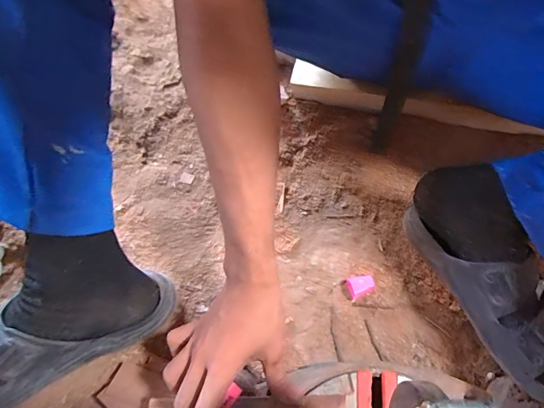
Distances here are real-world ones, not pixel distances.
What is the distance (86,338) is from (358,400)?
0.966 ft

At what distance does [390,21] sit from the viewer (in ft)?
1.322

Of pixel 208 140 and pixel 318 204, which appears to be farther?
pixel 318 204

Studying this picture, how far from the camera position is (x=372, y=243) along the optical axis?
523mm

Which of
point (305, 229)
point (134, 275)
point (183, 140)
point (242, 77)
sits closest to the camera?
point (242, 77)

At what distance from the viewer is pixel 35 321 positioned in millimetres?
415

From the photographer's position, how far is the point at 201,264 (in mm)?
533

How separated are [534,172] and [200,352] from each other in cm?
37.6

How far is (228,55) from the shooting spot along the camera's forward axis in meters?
0.331

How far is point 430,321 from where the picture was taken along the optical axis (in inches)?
18.50

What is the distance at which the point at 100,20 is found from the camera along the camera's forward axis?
0.397m

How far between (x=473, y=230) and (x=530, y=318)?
0.110 m

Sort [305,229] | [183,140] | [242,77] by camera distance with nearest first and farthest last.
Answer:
[242,77] < [305,229] < [183,140]

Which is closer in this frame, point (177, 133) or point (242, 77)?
point (242, 77)

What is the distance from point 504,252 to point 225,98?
331 mm

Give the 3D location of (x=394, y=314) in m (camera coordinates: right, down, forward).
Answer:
(0.158, 0.142, 0.478)

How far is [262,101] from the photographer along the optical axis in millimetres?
355

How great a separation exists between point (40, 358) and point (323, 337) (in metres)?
0.303

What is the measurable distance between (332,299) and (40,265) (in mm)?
319

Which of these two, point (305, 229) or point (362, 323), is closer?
point (362, 323)

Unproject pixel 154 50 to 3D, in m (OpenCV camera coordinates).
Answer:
(-0.195, -0.260, 0.701)

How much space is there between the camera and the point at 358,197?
0.549 m

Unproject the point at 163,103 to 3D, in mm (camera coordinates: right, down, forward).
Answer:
(-165, -158, 643)
